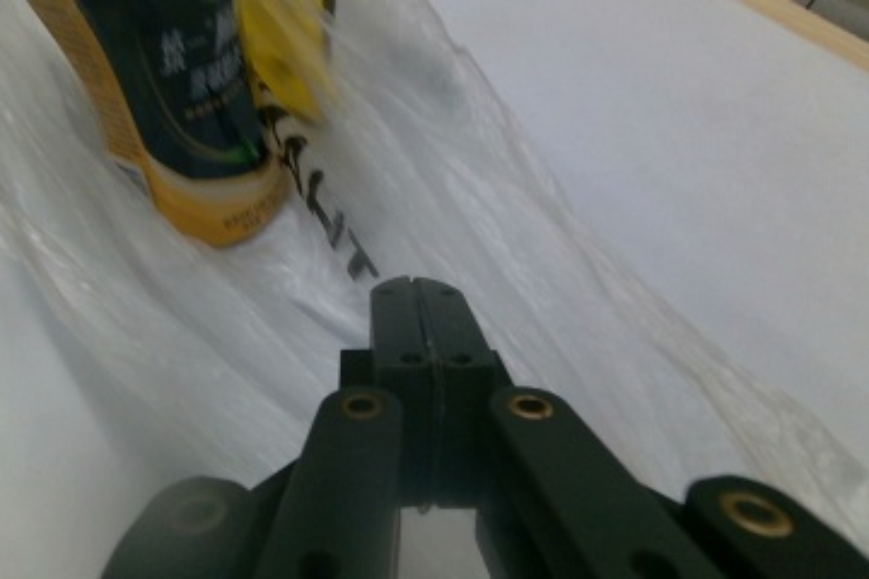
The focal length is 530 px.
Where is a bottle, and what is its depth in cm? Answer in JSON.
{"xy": [150, 51], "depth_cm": 13.1}
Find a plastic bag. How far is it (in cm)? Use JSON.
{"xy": [216, 329], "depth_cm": 18.4}
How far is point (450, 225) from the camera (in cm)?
20.6
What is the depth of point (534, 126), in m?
0.241
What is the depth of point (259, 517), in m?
0.056
